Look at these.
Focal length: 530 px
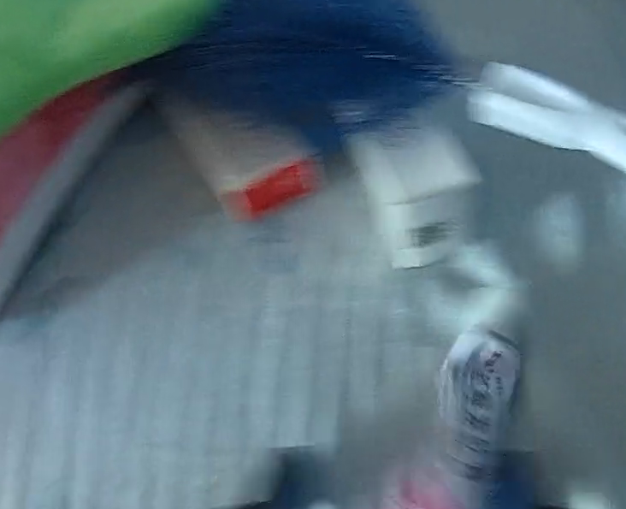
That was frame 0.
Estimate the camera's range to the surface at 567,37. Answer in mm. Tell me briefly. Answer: 202 mm or so.
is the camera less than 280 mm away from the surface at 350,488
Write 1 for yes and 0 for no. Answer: 1
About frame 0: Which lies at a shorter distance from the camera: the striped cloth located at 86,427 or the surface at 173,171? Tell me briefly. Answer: The striped cloth located at 86,427, it seems.
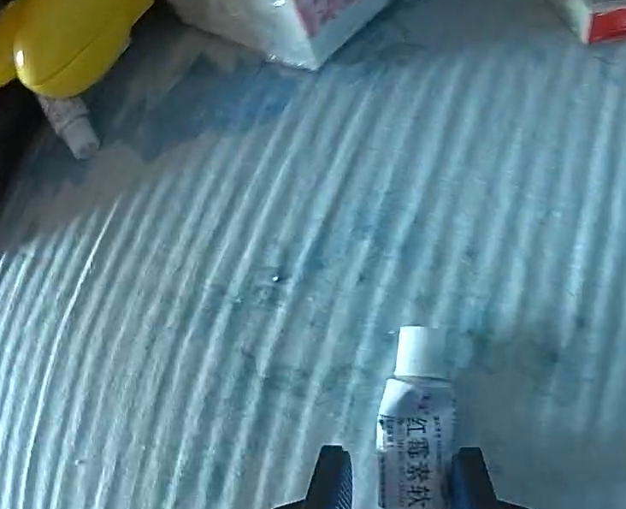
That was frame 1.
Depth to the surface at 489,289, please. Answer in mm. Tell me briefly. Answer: Looks like 139 mm.
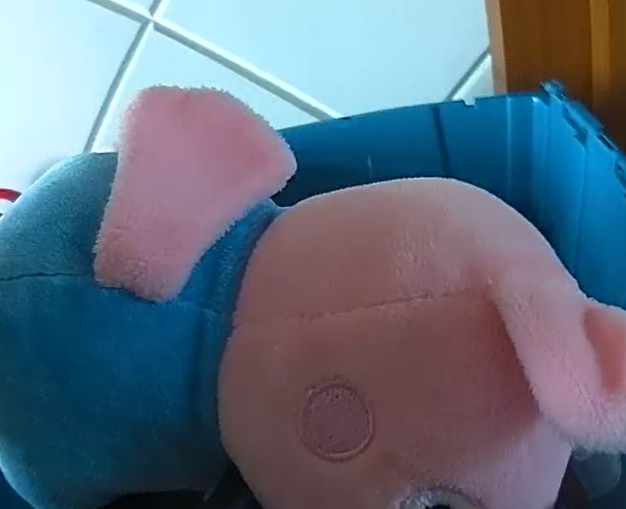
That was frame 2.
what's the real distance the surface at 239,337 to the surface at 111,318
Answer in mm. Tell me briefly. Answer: About 28 mm, straight-line.
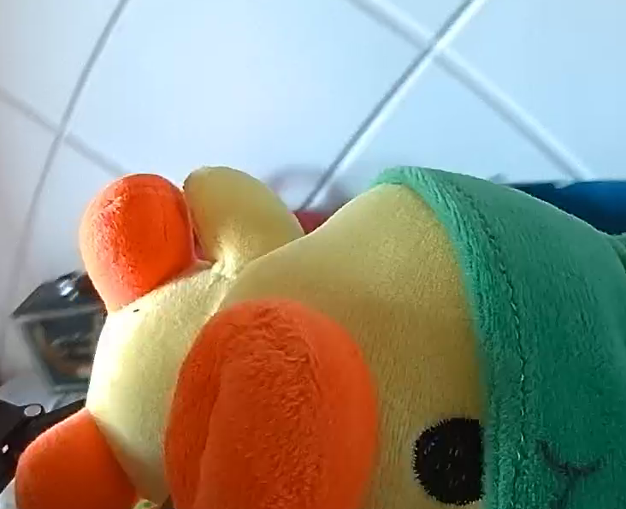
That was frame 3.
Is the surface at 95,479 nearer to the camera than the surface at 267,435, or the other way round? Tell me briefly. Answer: The surface at 267,435 is closer.
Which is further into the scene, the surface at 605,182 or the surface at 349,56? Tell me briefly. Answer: The surface at 349,56, I'd say.
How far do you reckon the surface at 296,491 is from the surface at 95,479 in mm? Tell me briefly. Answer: Roughly 84 mm in a straight line.
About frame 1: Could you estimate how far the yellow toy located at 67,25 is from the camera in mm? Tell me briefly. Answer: 166 mm or so.
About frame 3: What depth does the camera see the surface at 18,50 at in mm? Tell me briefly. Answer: 765 mm, roughly.
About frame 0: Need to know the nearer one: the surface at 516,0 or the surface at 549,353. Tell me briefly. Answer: The surface at 549,353 is in front.
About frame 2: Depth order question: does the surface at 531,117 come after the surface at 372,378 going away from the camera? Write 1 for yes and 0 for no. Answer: 1
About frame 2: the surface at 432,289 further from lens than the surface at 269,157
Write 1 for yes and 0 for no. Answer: 0
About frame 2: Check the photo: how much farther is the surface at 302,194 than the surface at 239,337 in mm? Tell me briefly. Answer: About 440 mm.
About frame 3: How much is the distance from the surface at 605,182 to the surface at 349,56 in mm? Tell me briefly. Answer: Looks like 396 mm.
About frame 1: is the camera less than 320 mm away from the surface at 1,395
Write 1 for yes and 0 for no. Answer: 1
